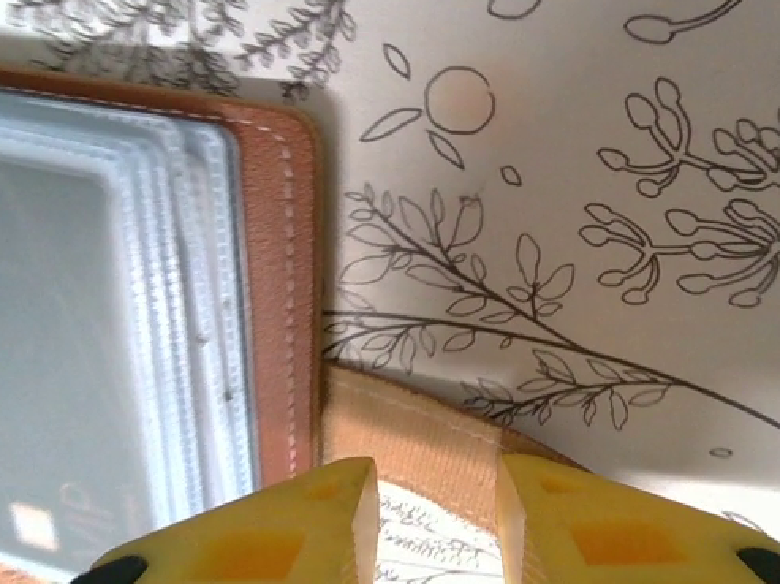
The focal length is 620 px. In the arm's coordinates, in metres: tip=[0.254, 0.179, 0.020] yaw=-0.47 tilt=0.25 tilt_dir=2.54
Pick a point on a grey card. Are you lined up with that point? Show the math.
Grey card: at (30, 344)
Going straight down, the gripper lands at: (449, 446)
Error right in the picture ≈ -0.067 m
Error up in the picture ≈ 0.017 m
Picture right, in the arm's axes = (cos(yaw), sin(yaw)) = (cos(-0.47), sin(-0.47)) = (0.892, -0.453)
Picture up, in the arm's axes = (-sin(yaw), cos(yaw)) = (0.453, 0.892)
Move = error right * picture right + error up * picture up = -0.067 * (0.892, -0.453) + 0.017 * (0.453, 0.892) = (-0.052, 0.046) m
Target = tip + move = (0.254, 0.179) + (-0.052, 0.046) = (0.202, 0.225) m
Length of the move = sqrt((-0.052)^2 + 0.046^2) = 0.069 m
Lined up (within 0.02 m)? 0.069 >= 0.02, so no
